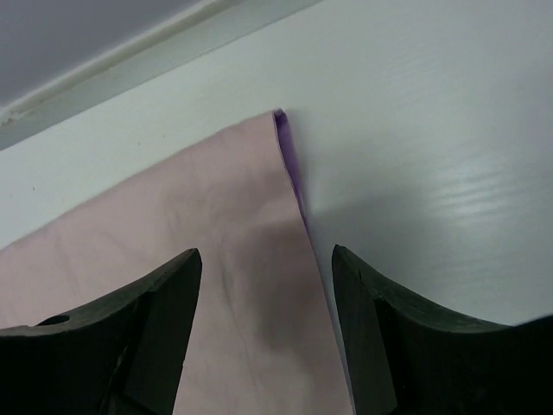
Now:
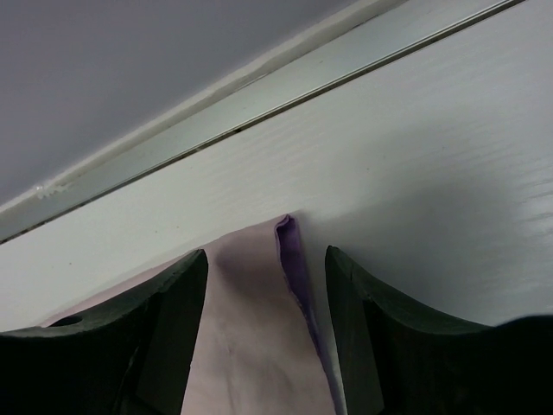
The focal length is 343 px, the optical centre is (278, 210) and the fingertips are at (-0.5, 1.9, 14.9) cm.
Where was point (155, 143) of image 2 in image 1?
[134, 62]
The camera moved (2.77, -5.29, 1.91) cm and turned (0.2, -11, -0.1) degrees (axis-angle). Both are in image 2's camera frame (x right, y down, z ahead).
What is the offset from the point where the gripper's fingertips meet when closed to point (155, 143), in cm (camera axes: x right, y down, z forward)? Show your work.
Match in image 1: (134, 62)
Lens distortion: small
Corrected for the turn = (134, 62) rotated by (-0.2, 11, 0.1) degrees = (207, 72)
Disparity in y = 72 - 143 = -71 px
Pixels from centre = 72 - 210 = -138 px
Depth = (focal length * move down - pixels from centre * move ahead) / disparity = (343 * (-5.29) - (-138) * 1.91) / (-71) = (-1814.47 - (-263.58)) / (-71) = -1550.89 / (-71) = 21.8 cm
Right of the camera = (x - centre x) * depth / focal length = (155 - 278) * 21.8 / 343 = -7.8 cm
Down from the camera = (y - centre y) * depth / focal length = (143 - 210) * 21.8 / 343 = -4.3 cm
From the fingertips = (right, down, depth) - fingertips = (-7.8, -4.3, 21.8) - (-0.5, 1.9, 14.9) = (-7.3, -6.2, 6.9) cm
If I closed now, would that point be between the fingertips? no
